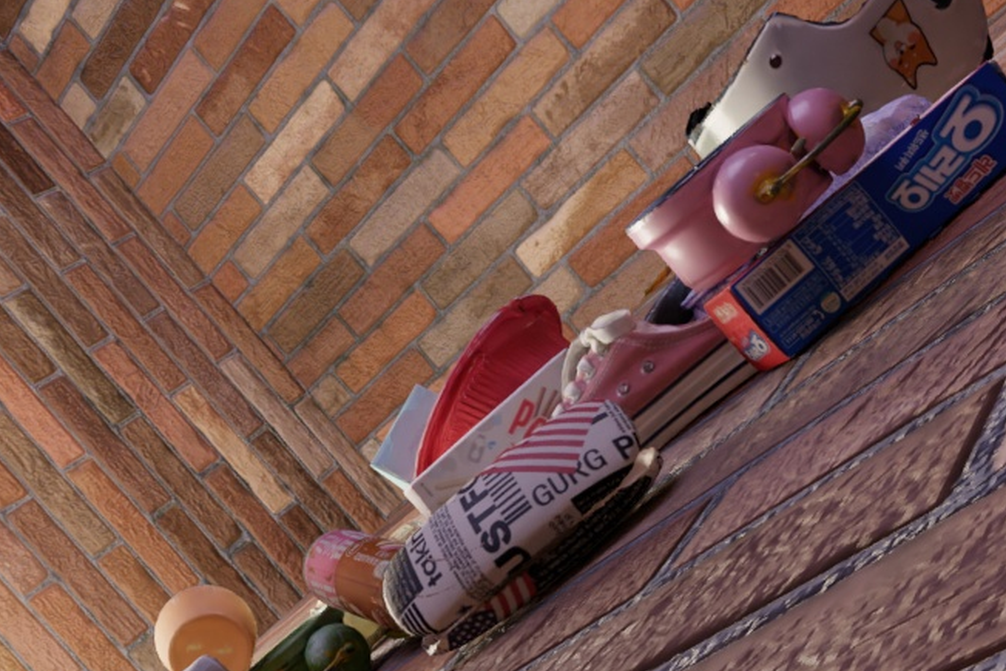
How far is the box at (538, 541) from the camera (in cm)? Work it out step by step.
Edges: (399, 629), (635, 425)
Actual span ≈ 16.4 cm
Span in pixels = sqrt((635 - 399)^2 + (629 - 425)^2) = 312 px
Focal length ≈ 1420 px
Distance from the camera = focal length * actual span / span in pixels = 1420 * 16.4 / 312 = 74.6 cm
